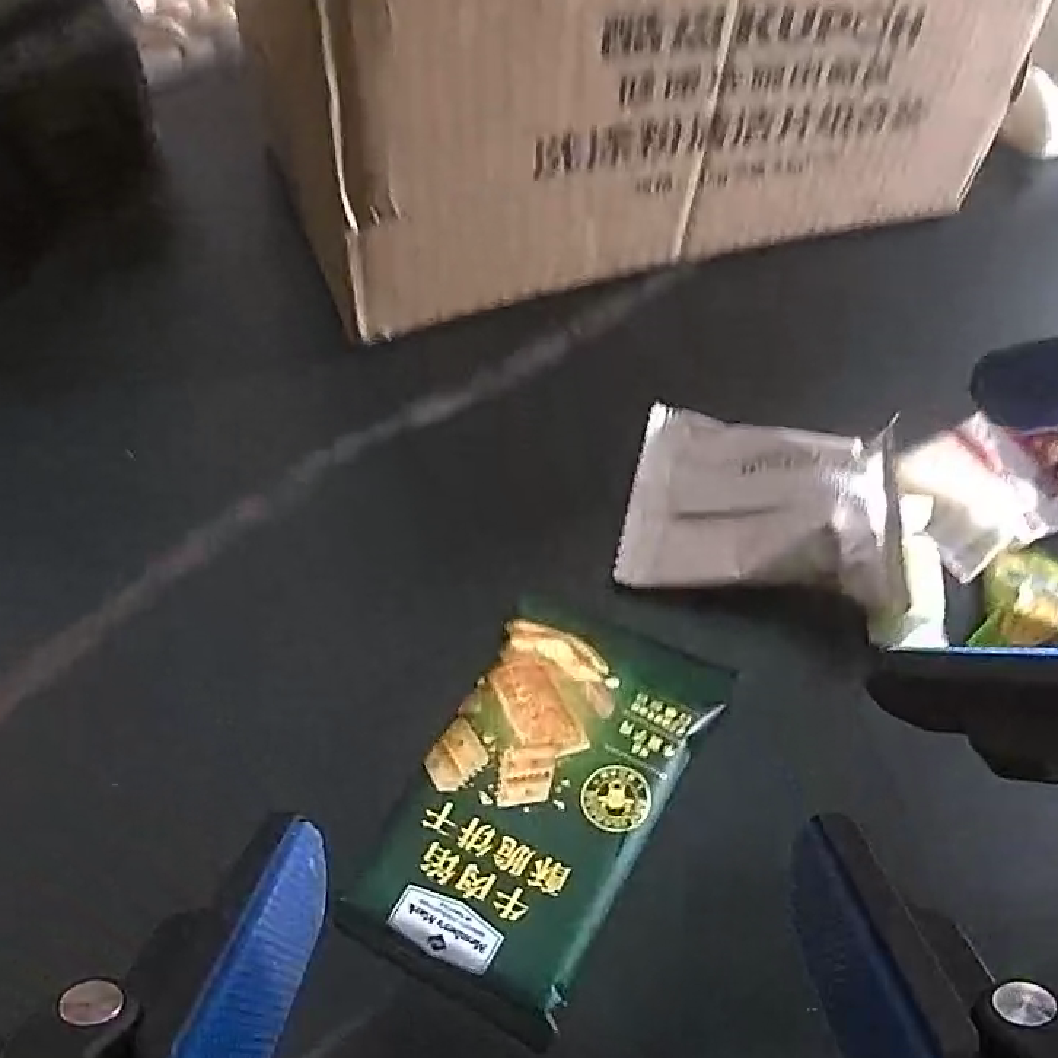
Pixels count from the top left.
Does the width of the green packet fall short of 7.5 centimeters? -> Yes
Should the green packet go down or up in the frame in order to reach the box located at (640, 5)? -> up
